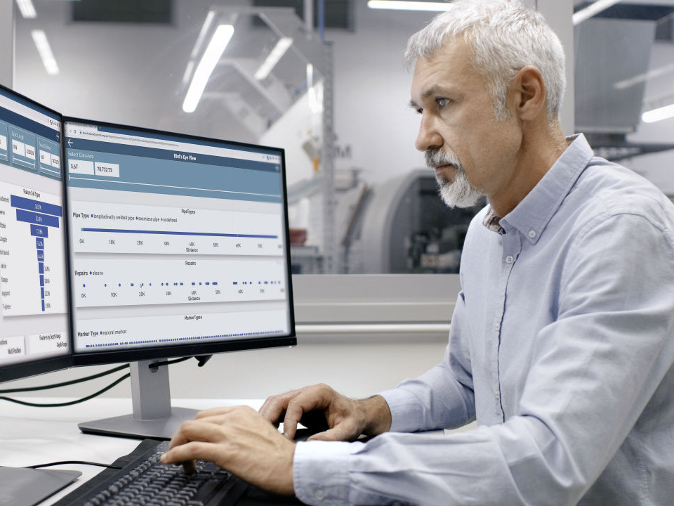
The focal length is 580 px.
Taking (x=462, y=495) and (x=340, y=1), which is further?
(x=340, y=1)

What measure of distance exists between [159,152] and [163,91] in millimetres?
808

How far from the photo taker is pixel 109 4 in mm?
1779

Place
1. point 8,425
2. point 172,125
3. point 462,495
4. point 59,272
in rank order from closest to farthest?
point 462,495
point 59,272
point 8,425
point 172,125

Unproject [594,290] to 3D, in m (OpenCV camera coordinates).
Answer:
(0.30, 0.04, 0.71)

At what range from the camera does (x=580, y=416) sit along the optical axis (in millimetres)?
637

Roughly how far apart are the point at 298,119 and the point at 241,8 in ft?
1.23

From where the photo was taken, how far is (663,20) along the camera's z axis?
2109 mm

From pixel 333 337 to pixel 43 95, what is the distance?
1095 mm

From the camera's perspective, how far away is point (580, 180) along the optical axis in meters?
0.90

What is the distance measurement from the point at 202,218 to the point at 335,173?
872 millimetres

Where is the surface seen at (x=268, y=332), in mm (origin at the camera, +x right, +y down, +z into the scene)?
(-132, 151, 1110)

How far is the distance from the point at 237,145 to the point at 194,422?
58 centimetres

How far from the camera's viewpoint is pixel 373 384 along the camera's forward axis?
1.62 metres

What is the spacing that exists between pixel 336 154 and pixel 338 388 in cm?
76

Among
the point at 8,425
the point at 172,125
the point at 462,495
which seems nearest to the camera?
the point at 462,495

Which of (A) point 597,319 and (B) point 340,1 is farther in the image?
(B) point 340,1

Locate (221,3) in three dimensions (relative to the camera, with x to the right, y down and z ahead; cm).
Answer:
(-35, -77, 177)

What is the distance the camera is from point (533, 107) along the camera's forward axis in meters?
0.95

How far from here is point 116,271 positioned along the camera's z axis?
0.94m

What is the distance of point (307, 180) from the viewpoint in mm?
1863

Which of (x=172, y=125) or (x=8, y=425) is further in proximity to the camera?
(x=172, y=125)

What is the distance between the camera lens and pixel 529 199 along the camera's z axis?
896 mm
